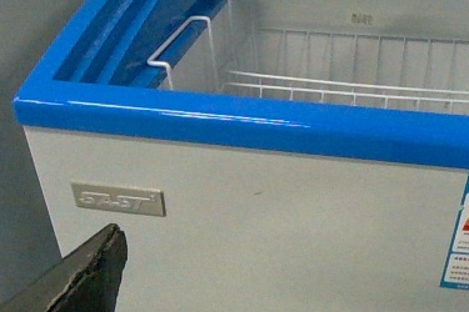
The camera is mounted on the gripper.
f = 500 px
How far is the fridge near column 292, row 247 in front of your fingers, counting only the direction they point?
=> 20.2 centimetres.
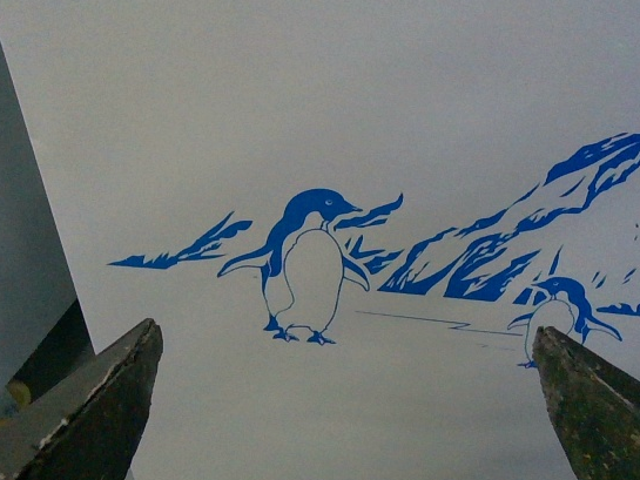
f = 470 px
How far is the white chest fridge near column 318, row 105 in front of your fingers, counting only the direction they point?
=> 19.1 centimetres.
